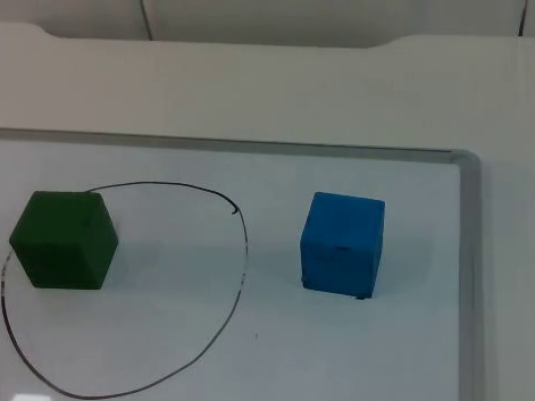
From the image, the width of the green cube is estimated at seventy-six millimetres.
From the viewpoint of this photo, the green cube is four hundred fifty-five millimetres away.
